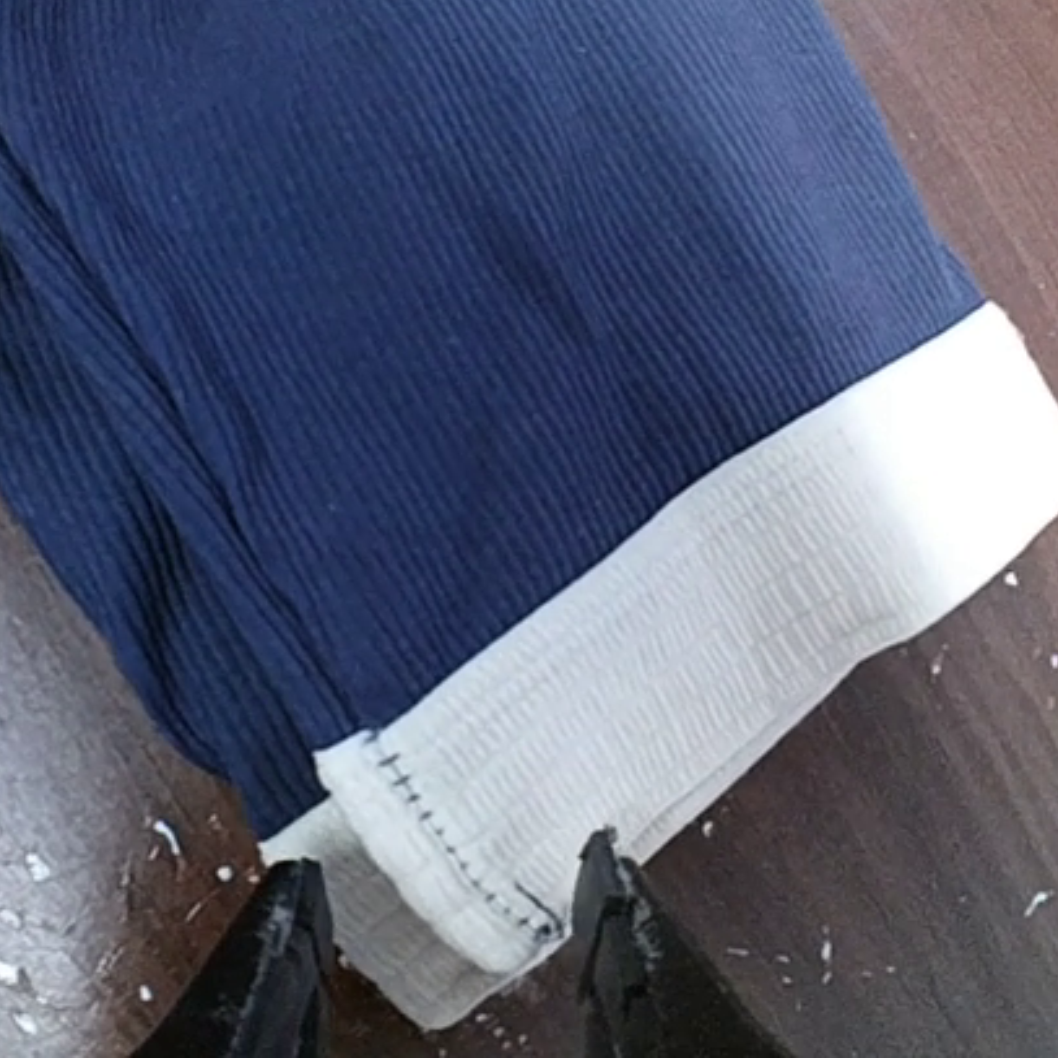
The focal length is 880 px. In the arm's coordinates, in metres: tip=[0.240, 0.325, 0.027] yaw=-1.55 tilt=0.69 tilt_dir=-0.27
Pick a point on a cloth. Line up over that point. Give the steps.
Cloth: at (432, 292)
Where the gripper would land: (456, 900)
Offset right in the image ≈ -0.001 m
Offset up in the image ≈ 0.075 m
Image right, in the arm's axes = (cos(yaw), sin(yaw)) = (cos(-1.55), sin(-1.55)) = (0.021, -1.000)
Image up, in the arm's axes = (-sin(yaw), cos(yaw)) = (1.000, 0.021)
Move = offset right · image right + offset up · image up = -0.001 · (0.021, -1.000) + 0.075 · (1.000, 0.021) = (0.075, 0.003) m
Target = tip + move = (0.240, 0.325) + (0.075, 0.003) = (0.315, 0.328) m
Distance to move = √(0.075² + 0.003²) = 0.075 m
Lined up before the move (within 0.02 m)? 0.075 ≥ 0.02, so no
